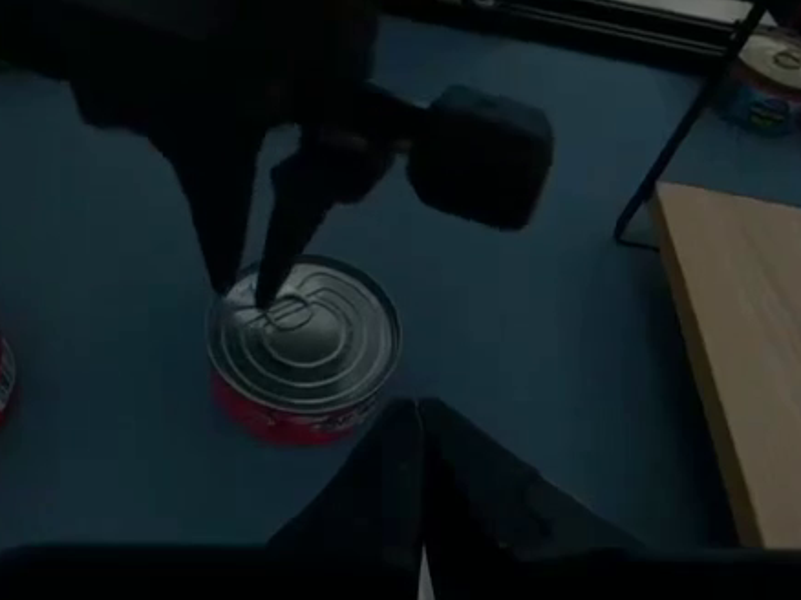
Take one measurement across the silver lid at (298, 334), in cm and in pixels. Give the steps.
Real size ≈ 8.0 cm
Edge pixels: (209, 334), (399, 334)
Size in the image = 399 - 209 = 190 px
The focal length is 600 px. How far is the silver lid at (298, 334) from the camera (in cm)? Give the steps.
Distance from the camera = focal length · real size / size in the image = 600 · 8.0 / 190 = 25.3 cm
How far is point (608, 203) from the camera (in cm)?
39.6
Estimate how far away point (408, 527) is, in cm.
6.1
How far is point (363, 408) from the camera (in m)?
0.250
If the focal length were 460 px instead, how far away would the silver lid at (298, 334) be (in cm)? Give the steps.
Distance from the camera = focal length · real size / size in the image = 460 · 8.0 / 190 = 19.4 cm
